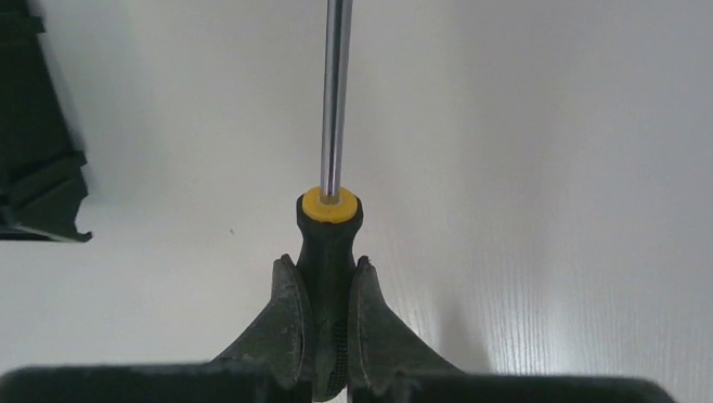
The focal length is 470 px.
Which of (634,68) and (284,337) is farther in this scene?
(634,68)

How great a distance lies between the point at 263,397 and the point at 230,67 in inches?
11.33

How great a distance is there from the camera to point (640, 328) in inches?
14.08

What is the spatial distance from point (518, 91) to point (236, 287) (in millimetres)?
251

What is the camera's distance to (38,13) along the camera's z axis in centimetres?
28.7

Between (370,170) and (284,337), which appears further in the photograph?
(370,170)

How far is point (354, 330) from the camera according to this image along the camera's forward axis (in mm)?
88

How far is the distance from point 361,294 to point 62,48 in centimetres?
29.4

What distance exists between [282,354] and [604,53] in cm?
27.5

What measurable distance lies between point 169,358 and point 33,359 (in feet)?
0.477

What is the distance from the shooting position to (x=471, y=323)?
0.368 m

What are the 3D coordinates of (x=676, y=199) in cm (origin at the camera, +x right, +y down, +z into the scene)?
(20.9, -0.1, 31.1)

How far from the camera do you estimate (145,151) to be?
0.324 metres

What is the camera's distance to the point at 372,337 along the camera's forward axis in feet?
0.277

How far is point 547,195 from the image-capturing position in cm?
31.6

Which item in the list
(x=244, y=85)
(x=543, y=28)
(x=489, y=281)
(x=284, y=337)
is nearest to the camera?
(x=284, y=337)

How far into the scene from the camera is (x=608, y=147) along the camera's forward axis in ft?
0.981

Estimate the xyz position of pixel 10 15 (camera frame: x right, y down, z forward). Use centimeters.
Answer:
(-20.2, -10.8, 26.5)

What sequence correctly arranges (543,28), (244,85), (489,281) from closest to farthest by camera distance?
(543,28) → (244,85) → (489,281)

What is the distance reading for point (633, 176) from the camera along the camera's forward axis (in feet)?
1.003

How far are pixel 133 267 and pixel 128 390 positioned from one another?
0.379 m

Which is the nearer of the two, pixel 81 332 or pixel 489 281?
pixel 489 281

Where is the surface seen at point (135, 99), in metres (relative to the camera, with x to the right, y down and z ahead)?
(-0.148, -0.068, 0.308)
